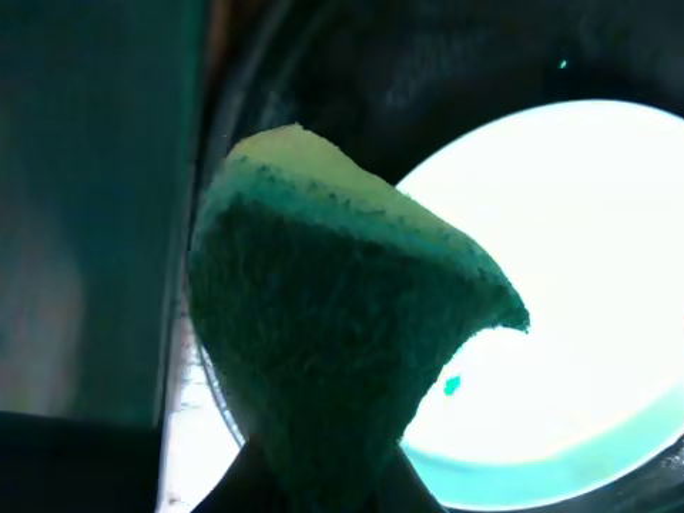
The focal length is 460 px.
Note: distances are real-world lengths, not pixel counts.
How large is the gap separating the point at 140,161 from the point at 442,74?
0.377ft

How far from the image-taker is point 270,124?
0.166 meters

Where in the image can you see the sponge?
(332, 298)

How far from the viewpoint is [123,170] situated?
167 millimetres

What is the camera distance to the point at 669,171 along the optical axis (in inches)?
7.64

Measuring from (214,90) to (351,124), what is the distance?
0.050 metres

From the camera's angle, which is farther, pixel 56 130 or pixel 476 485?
pixel 476 485

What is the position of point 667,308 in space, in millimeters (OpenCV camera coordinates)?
(151, 24, 219)

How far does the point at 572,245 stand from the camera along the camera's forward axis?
7.97 inches

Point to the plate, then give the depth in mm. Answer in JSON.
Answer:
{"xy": [589, 271], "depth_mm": 208}

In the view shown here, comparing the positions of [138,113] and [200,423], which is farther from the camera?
[200,423]

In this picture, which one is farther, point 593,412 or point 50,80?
point 593,412

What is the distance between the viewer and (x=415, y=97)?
170 mm

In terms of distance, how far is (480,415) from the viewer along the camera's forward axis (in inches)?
8.94

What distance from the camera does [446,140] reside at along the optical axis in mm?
177

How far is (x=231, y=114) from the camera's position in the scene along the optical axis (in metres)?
0.164

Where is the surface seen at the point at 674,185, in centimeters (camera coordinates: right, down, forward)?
(13.8, -2.9, 19.7)

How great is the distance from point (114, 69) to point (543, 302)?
0.197m

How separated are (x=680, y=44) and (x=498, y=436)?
0.186 metres
